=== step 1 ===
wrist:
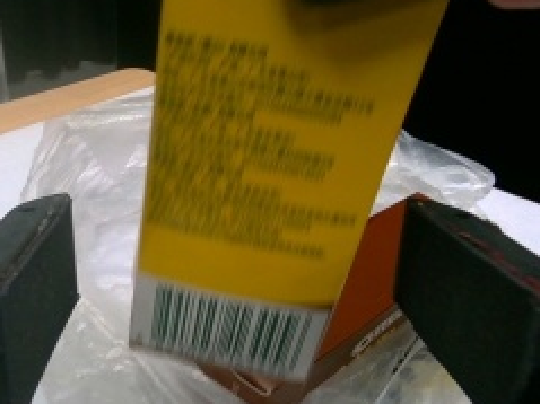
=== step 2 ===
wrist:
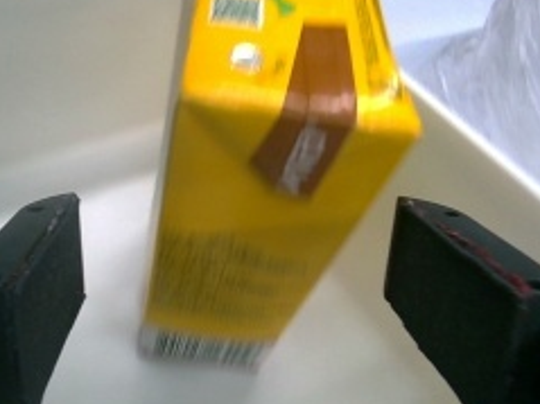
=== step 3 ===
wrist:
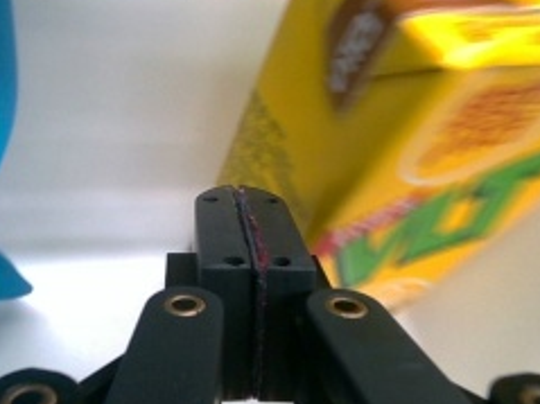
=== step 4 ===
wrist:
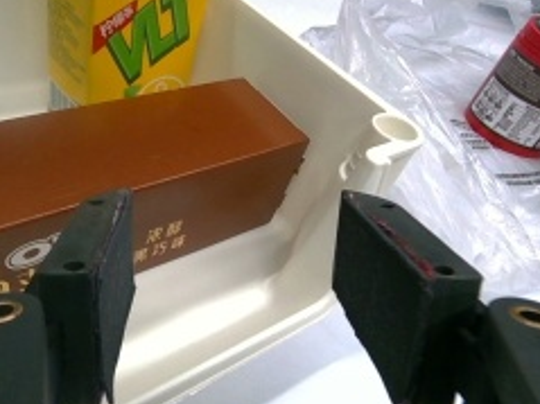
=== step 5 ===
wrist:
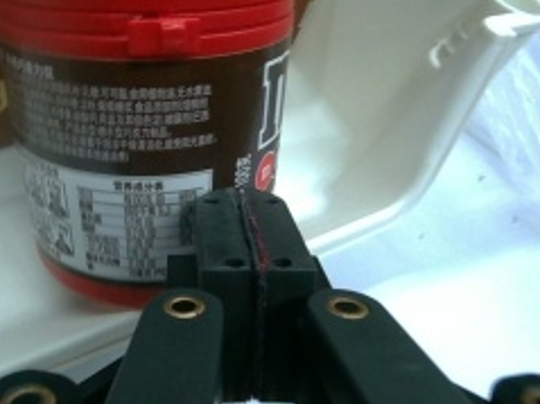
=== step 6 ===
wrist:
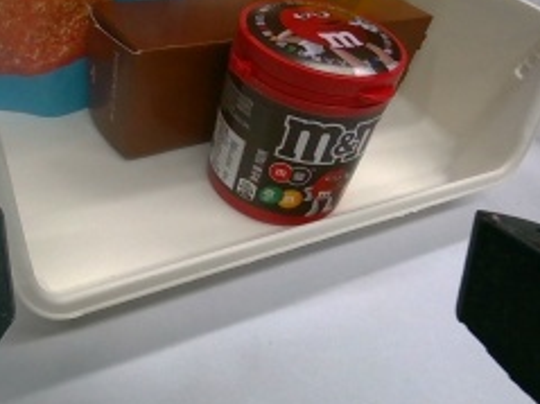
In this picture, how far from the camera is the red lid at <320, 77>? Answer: about 16.6 centimeters
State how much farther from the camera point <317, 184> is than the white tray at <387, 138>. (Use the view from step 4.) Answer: about 4.1 centimeters
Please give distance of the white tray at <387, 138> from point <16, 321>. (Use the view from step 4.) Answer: about 14.2 centimeters
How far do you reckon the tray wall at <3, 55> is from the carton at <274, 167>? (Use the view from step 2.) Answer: about 11.5 centimeters
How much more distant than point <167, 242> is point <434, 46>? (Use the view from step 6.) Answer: about 11.2 centimeters
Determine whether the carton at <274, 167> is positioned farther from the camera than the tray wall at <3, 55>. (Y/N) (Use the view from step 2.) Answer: N
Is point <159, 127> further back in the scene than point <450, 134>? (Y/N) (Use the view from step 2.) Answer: Y
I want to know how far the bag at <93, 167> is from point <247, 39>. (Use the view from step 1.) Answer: about 22.3 centimeters
